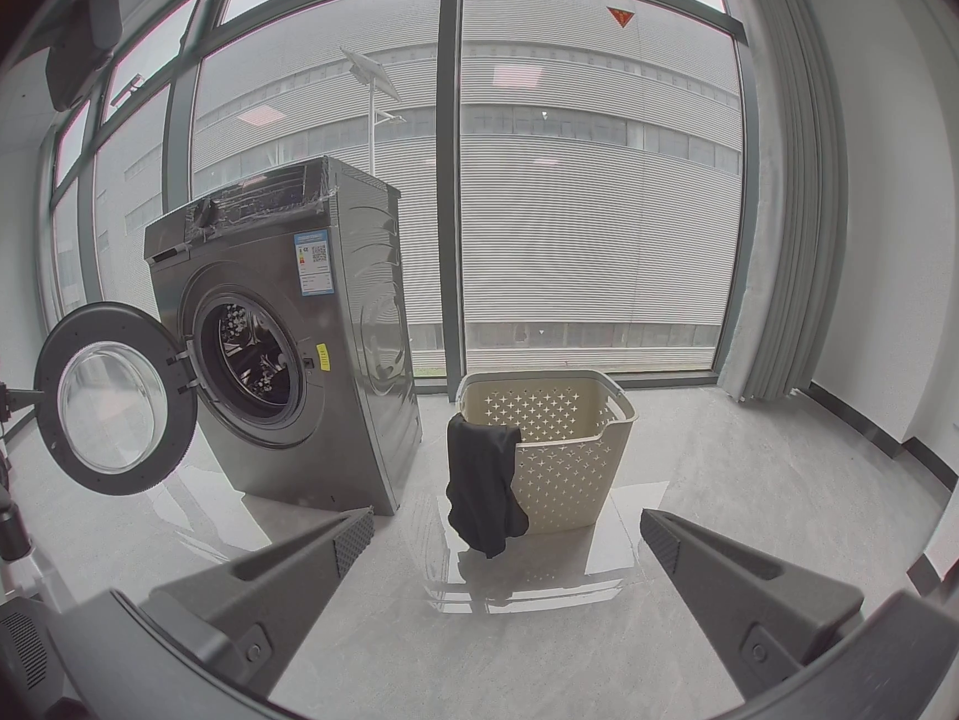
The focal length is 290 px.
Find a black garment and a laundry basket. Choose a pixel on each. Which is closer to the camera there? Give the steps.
Black garment: pixel (486, 514), depth ~ 51.8 cm
Laundry basket: pixel (575, 419), depth ~ 79.7 cm
Compare the depths: 51.8 < 79.7
Closer: black garment
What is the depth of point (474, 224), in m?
1.117
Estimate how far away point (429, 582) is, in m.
0.544
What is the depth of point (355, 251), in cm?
49.8
